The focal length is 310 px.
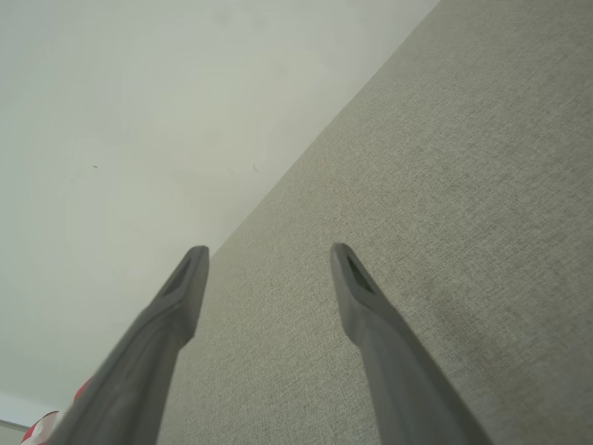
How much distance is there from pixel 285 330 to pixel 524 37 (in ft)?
0.910

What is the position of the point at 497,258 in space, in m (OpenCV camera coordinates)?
(0.101, 0.018, 0.155)

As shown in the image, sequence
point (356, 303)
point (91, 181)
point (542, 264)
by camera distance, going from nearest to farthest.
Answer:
point (356, 303) < point (542, 264) < point (91, 181)

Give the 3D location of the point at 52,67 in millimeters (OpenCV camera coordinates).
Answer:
(-425, -271, 517)

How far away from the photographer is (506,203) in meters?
0.167

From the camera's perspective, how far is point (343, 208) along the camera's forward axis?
270 mm

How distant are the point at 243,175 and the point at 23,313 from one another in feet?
2.345

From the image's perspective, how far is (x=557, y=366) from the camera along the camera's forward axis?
0.117 metres

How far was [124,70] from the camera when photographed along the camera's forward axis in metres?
0.535

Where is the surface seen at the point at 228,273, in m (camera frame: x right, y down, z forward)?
(-0.090, 0.068, 0.396)

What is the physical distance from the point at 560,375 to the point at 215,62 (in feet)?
1.973

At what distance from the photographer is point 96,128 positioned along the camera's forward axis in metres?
0.571

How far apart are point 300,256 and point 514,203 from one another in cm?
16.4

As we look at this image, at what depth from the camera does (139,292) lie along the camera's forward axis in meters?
0.754

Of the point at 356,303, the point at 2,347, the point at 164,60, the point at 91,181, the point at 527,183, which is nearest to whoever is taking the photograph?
the point at 356,303

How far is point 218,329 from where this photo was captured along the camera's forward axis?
1.055 feet

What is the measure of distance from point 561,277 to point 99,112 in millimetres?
683

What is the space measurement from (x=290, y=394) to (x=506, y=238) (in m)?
0.161

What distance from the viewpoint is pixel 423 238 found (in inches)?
7.55

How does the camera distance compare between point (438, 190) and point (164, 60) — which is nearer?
point (438, 190)

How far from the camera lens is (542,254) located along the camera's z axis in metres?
0.142

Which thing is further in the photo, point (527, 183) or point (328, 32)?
point (328, 32)

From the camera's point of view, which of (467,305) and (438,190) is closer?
(467,305)
